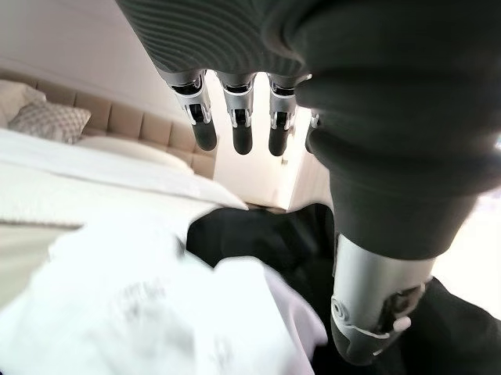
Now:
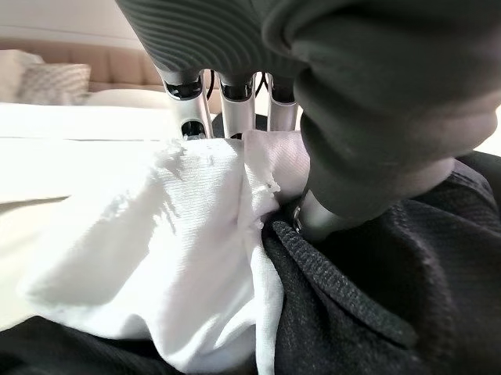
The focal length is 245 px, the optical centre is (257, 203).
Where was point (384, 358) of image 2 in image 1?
out of view
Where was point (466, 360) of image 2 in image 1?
out of view
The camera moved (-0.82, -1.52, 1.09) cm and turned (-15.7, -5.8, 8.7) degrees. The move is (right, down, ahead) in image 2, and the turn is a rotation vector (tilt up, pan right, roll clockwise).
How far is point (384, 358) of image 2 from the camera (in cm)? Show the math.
In image 1: out of view, so can't triangulate
Estimated depth ≈ 6.9 cm
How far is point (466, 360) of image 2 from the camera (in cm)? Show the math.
In image 1: out of view, so can't triangulate
Estimated depth ≈ 7.0 cm
